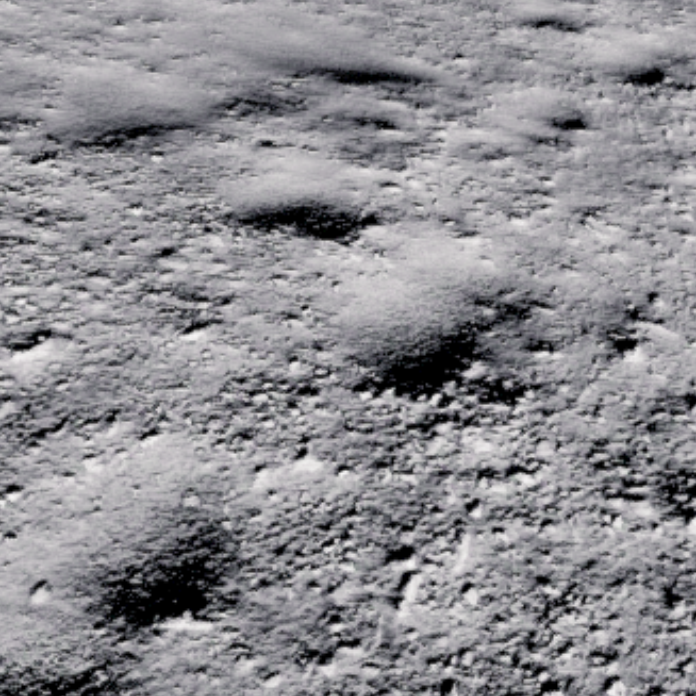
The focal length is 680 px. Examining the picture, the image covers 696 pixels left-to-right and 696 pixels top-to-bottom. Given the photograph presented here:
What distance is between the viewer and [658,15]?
6.91m

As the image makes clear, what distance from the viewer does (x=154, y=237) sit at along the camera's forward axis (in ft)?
9.91

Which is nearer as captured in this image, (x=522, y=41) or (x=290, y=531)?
(x=290, y=531)

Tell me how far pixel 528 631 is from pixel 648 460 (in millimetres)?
901

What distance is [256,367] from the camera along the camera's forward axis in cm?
249

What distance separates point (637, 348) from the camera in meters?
2.95

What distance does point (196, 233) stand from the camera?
3101 millimetres

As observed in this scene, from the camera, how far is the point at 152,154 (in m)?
3.58

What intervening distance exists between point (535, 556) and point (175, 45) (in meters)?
4.12

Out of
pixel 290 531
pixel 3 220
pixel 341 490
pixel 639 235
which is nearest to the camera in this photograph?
pixel 290 531

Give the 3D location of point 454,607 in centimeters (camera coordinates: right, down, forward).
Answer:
(30, 73, 184)

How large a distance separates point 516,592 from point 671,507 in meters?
0.70

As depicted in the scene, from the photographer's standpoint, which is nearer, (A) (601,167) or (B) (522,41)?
(A) (601,167)

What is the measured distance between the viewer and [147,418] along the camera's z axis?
221 centimetres

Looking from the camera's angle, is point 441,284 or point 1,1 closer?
point 441,284

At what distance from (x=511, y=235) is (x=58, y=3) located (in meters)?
3.66

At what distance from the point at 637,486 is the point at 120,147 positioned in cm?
287

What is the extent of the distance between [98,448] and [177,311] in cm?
74

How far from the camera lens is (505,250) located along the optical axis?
343 centimetres

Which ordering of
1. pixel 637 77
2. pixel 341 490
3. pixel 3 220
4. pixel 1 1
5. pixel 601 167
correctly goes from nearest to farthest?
pixel 341 490 < pixel 3 220 < pixel 601 167 < pixel 1 1 < pixel 637 77

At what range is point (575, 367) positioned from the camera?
2790mm

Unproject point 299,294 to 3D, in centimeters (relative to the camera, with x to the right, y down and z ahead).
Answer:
(-21, -20, 288)

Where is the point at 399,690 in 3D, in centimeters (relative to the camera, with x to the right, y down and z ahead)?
(13, 87, 162)
